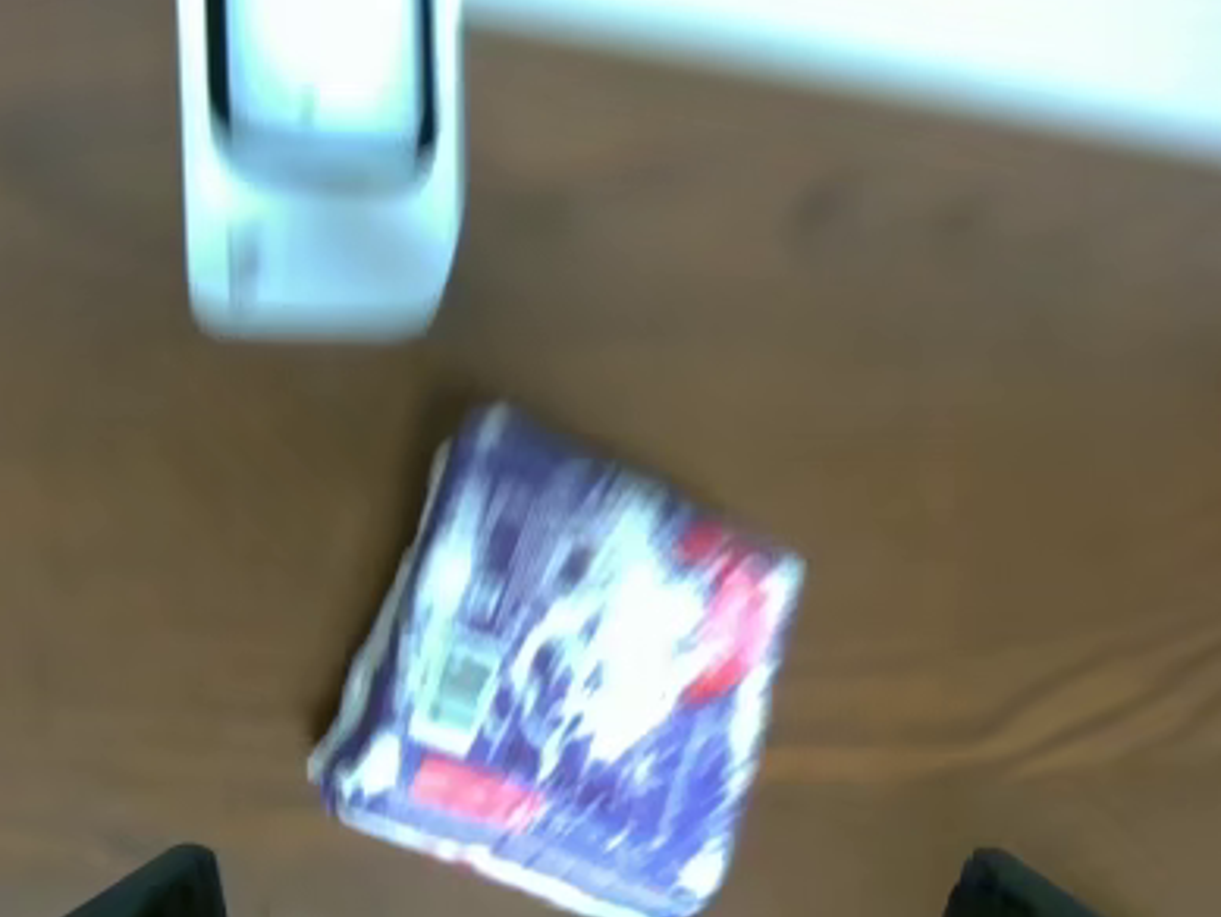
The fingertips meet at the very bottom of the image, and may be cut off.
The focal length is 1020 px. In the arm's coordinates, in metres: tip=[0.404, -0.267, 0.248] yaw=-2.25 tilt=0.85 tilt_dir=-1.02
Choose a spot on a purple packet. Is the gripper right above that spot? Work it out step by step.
Purple packet: pixel (541, 748)
Spot straight below the gripper: (281, 900)
Gap right in the picture ≈ 0.064 m
Gap up in the picture ≈ 0.042 m
Picture right, in the arm's axes = (cos(yaw), sin(yaw)) = (cos(-2.25), sin(-2.25)) = (-0.628, -0.778)
Picture up, in the arm's axes = (-sin(yaw), cos(yaw)) = (0.778, -0.628)
Move = gap right × picture right + gap up × picture up = 0.064 × (-0.628, -0.778) + 0.042 × (0.778, -0.628) = (-0.008, -0.076) m
Goal = tip + move = (0.404, -0.267) + (-0.008, -0.076) = (0.396, -0.343) m
Length of the move = √((-0.008)² + (-0.076)²) = 0.076 m
Lined up (within 0.02 m)? 0.076 ≥ 0.02, so no
